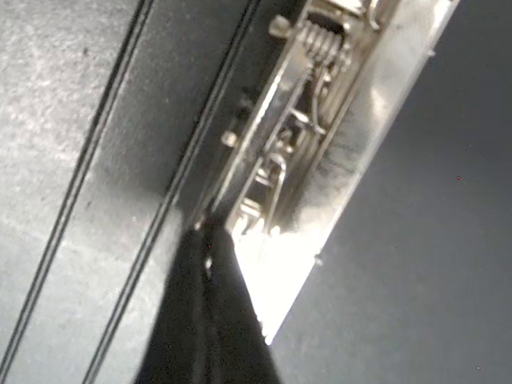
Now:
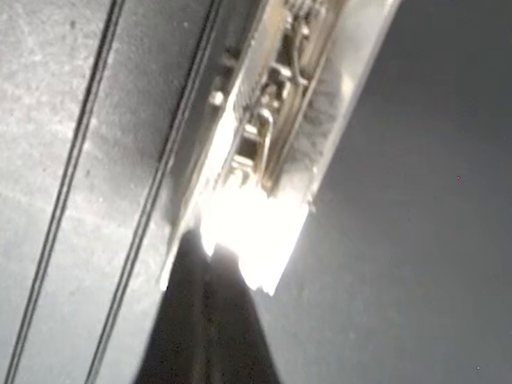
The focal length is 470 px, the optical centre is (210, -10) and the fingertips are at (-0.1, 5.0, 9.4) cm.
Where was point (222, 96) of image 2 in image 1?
[236, 138]
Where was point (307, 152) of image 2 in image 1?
[318, 203]
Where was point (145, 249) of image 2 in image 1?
[142, 285]
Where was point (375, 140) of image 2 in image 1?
[391, 194]
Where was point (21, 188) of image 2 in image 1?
[17, 216]
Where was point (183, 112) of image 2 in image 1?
[193, 148]
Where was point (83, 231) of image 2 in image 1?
[78, 263]
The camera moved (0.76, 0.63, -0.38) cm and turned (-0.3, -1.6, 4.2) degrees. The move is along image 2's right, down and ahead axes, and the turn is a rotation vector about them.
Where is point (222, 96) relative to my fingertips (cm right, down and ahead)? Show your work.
Same point in image 1: (236, 138)
Lens distortion: small
With the camera's turn undone = (236, 138) rotated by (0.3, 1.6, -4.2) degrees = (260, 133)
Shift in x = 260 - 222 = 38 px
Pixels from centre = 260 - 210 = 50 px
Depth = (focal length * move right - pixels from centre * move ahead) / shift = (470 * 0.76 - 50 * (-0.38)) / 38 = (357.2 - (-19)) / 38 = 376.2 / 38 = 9.9 cm
Right of the camera = (x - centre x) * depth / focal length = (222 - 210) * 9.9 / 470 = 0.3 cm
Down from the camera = (y - centre y) * depth / focal length = (96 - (-10)) * 9.9 / 470 = 2.2 cm
From the fingertips = (right, down, depth) - fingertips = (0.3, 2.2, 9.9) - (-0.1, 5.0, 9.4) = (0.4, -2.8, 0.5) cm
Between the fingers? no
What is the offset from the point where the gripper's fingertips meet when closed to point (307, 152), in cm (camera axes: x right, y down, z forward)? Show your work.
Same point in image 1: (318, 203)
Lens distortion: small
With the camera's turn undone = (318, 203) rotated by (0.3, 1.6, -4.2) degrees = (347, 193)
Shift in y = 193 - 152 = 41 px
Pixels from centre = 193 - (-10) = 203 px
Depth = (focal length * move down - pixels from centre * move ahead) / shift = (470 * 0.63 - 203 * (-0.38)) / 41 = (296.1 - (-77.14)) / 41 = 373.24 / 41 = 9.1 cm
Right of the camera ~ 1.9 cm
Down from the camera ~ 2.9 cm
From the fingertips = (right, down, depth) - fingertips = (1.9, 2.9, 9.1) - (-0.1, 5.0, 9.4) = (2.0, -2.1, -0.3) cm
Between the fingers? no
